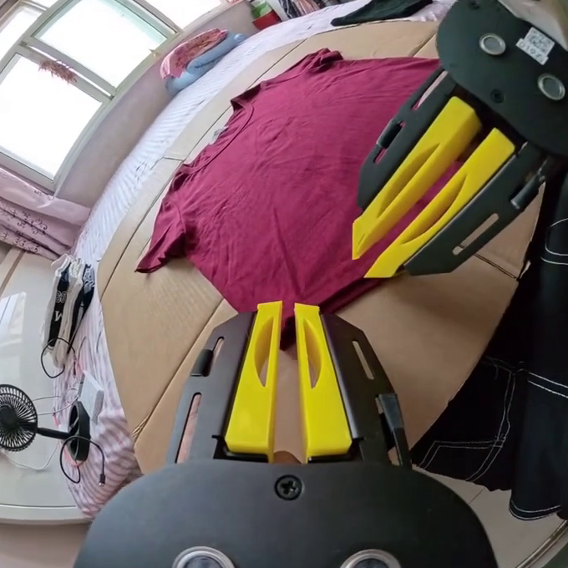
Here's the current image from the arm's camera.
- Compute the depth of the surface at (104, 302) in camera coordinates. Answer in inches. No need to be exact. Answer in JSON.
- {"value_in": 29}
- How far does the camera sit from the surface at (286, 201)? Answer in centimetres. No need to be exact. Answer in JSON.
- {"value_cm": 37}
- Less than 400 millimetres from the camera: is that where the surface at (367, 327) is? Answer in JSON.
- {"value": true}
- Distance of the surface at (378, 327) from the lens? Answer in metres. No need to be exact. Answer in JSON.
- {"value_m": 0.24}
